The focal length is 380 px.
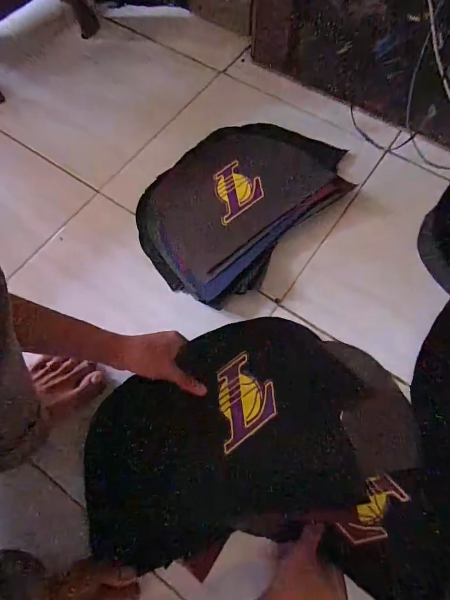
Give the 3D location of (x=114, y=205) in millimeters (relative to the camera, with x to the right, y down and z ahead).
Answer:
(-200, -169, 685)

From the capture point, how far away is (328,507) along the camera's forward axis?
0.498 meters

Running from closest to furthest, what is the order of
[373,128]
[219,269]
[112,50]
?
[219,269] < [373,128] < [112,50]

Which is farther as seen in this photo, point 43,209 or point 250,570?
point 43,209

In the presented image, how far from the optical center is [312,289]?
642mm

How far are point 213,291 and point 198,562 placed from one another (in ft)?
1.236

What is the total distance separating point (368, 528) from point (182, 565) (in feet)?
0.779

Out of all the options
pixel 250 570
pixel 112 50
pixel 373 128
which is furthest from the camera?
pixel 112 50

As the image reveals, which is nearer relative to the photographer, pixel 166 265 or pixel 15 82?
pixel 166 265

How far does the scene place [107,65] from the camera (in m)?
0.904

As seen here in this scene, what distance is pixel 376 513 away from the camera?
491mm

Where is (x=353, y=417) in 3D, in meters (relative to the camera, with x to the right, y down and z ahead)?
(0.184, 0.169, 0.546)

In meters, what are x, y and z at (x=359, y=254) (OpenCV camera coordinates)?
(0.235, -0.079, 0.662)

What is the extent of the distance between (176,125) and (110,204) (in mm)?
398

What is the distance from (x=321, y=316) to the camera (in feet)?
2.014

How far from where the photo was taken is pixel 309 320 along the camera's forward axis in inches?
23.99

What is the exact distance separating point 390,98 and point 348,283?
382mm

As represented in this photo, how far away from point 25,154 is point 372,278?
0.714m

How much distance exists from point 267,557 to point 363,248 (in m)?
0.491

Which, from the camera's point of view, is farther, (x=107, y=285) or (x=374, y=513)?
(x=107, y=285)

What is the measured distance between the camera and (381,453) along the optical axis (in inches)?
20.58

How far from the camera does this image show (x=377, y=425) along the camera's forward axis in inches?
21.23

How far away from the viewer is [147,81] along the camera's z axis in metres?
0.914
